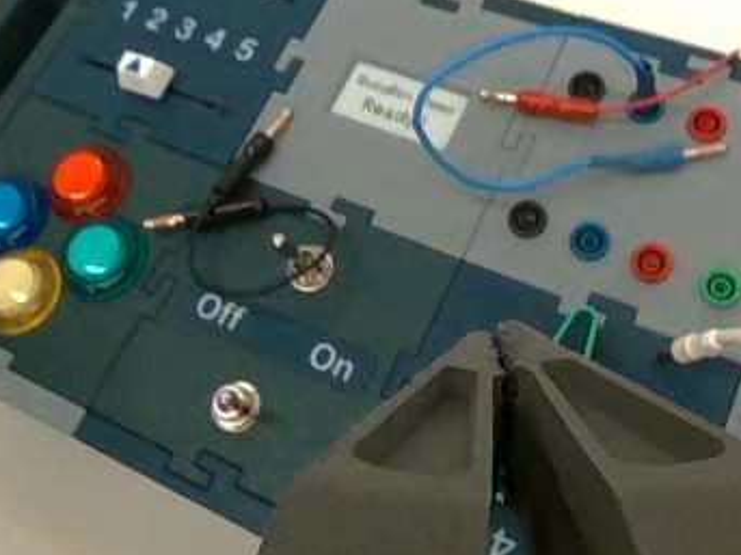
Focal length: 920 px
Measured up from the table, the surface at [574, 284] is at 8.6 cm.
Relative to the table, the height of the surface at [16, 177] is 8.7 cm.
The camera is 38.2 cm above the table.
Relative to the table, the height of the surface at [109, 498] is 0.0 cm.
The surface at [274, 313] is 8.6 cm above the table.
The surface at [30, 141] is 8.7 cm above the table.
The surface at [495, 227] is 8.6 cm above the table.
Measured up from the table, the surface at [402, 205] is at 8.5 cm.
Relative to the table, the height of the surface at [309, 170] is 8.5 cm.
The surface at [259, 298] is 8.5 cm above the table.
